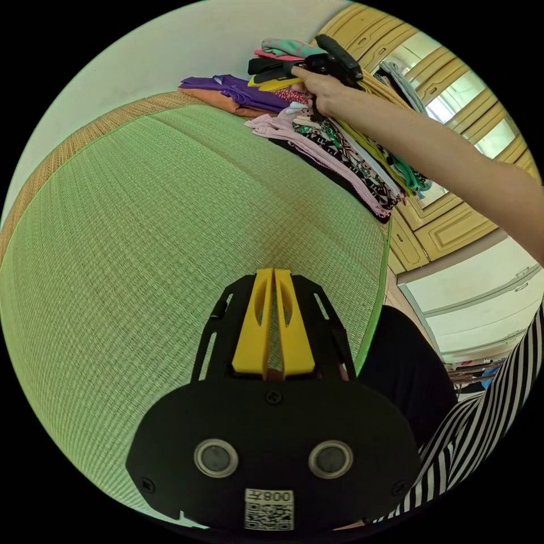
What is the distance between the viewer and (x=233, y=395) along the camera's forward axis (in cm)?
4.8

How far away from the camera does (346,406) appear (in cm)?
4.2

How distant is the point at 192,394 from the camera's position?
4.6 centimetres

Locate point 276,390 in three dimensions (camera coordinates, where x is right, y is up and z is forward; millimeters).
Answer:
(1, -40, 50)

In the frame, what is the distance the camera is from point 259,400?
46 millimetres

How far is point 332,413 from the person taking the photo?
4.1 cm

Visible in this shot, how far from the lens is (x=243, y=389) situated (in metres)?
0.050

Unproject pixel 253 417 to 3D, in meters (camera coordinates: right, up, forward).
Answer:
(-0.007, -0.047, 0.041)

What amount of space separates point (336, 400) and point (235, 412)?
0.118 feet

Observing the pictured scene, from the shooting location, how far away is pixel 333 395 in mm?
46

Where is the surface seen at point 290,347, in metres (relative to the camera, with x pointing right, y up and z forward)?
(0.008, -0.033, 0.072)

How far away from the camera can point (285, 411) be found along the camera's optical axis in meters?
0.043

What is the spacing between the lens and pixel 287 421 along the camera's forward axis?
40 millimetres
